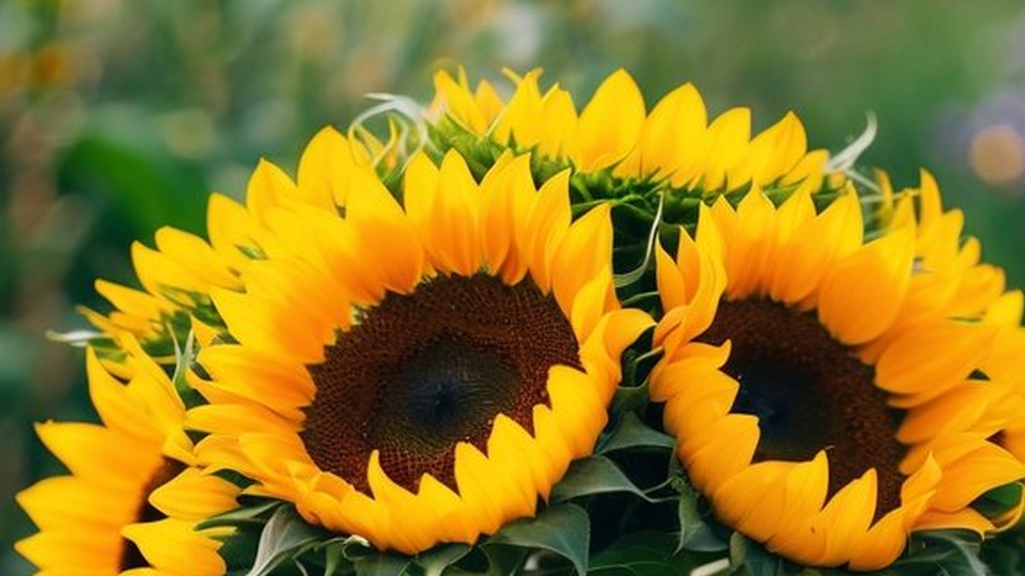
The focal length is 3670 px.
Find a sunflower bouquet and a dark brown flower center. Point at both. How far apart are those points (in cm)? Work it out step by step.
Sunflower bouquet: at (546, 419), depth ≈ 73.7 cm
Dark brown flower center: at (432, 377), depth ≈ 78.1 cm
Difference across the image ≈ 2.7 cm
Depth difference = 78.1 − 73.7 = 4.4 cm
Straight-line distance = √(difference across the image² + depth difference²) = √(2.7² + 4.4²) = 5.2 cm
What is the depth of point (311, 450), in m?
0.775
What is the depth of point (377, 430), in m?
0.781
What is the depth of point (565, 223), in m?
0.766
